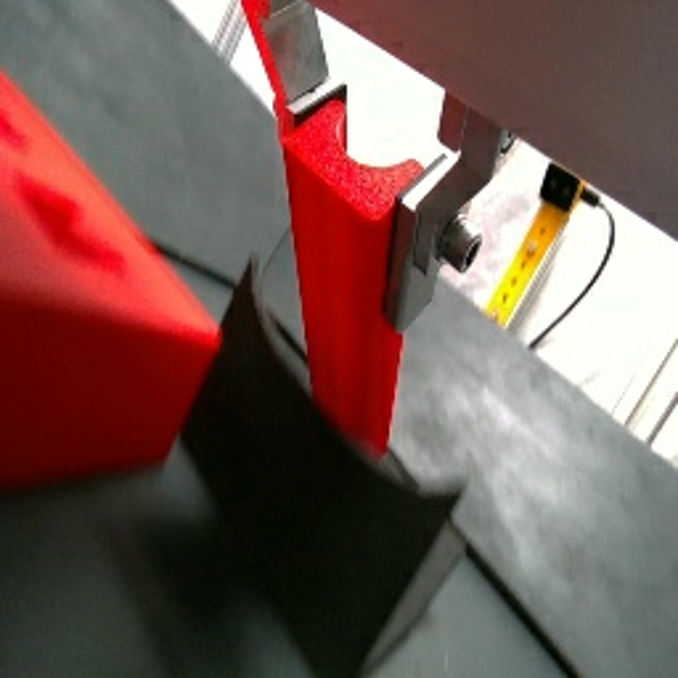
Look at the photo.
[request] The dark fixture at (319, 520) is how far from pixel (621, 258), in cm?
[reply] 52.8
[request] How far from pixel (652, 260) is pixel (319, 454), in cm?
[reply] 53.1
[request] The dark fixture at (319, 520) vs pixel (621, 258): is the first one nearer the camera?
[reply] yes
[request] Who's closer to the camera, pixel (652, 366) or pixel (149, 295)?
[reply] pixel (149, 295)
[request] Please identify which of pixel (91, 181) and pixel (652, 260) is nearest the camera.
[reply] pixel (91, 181)
